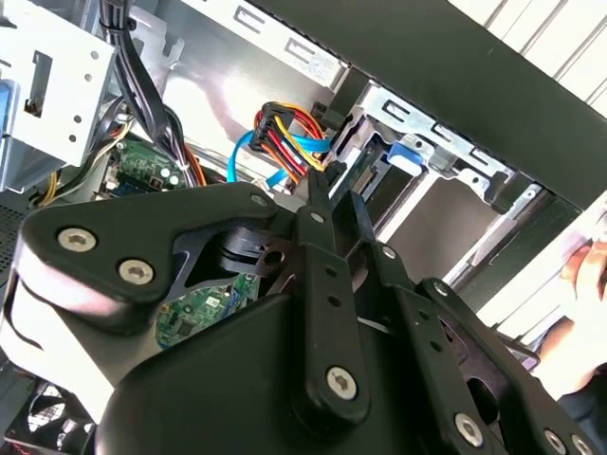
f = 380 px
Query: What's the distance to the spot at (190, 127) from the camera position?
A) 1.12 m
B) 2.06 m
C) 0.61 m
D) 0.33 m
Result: D
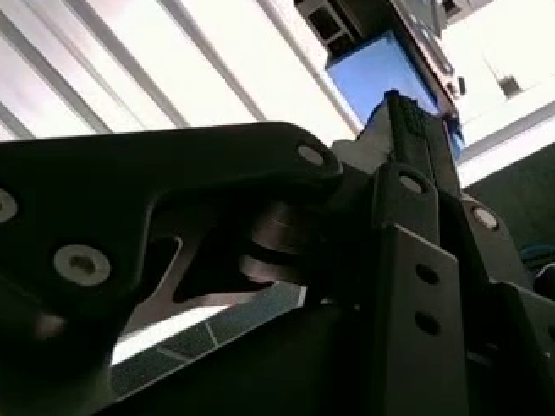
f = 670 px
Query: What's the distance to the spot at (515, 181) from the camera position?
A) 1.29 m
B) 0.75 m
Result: A
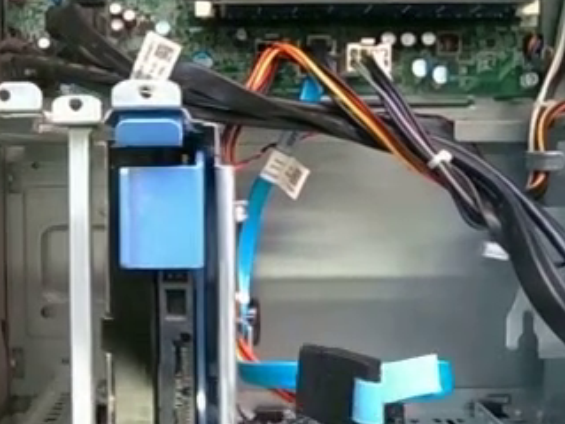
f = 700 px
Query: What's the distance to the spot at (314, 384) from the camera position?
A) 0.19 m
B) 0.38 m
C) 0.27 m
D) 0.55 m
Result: A
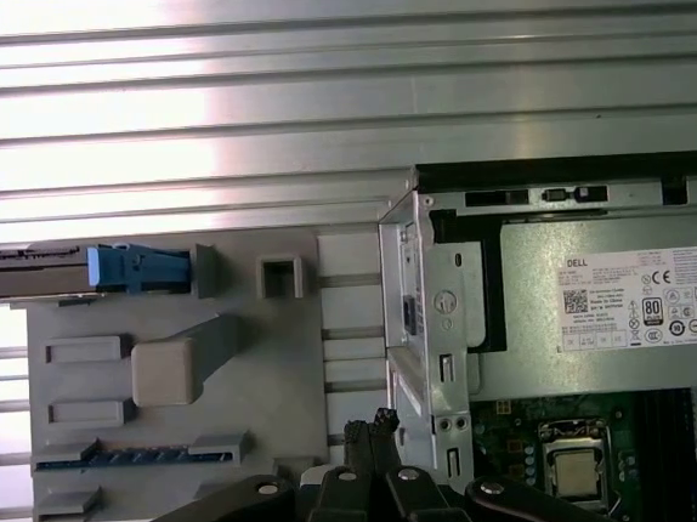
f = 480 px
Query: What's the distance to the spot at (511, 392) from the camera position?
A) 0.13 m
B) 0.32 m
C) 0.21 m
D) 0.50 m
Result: C
